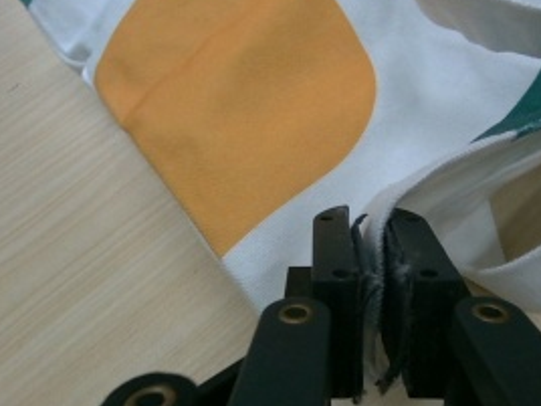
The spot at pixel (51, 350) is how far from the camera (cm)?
17.9 cm

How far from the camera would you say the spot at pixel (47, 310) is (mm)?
191 mm

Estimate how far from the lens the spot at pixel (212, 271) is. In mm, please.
177 mm

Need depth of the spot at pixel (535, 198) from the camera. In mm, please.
150 mm

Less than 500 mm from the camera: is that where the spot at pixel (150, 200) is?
yes

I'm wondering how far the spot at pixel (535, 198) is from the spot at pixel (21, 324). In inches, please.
8.2 in

